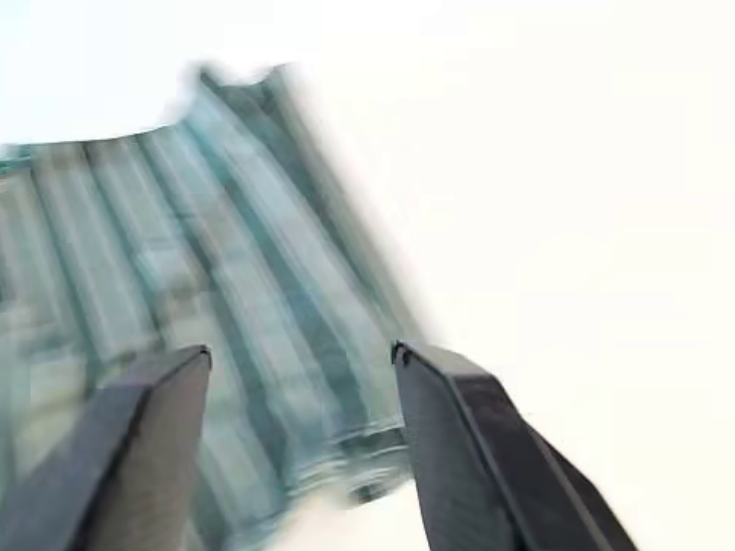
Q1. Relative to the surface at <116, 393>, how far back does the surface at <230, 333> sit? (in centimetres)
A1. 16.2

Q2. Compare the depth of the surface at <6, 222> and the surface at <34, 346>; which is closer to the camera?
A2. surface at <34, 346>

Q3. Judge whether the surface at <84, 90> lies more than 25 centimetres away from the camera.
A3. Yep

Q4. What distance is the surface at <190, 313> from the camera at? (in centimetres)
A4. 23.4

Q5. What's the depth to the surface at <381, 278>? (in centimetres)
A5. 25.1

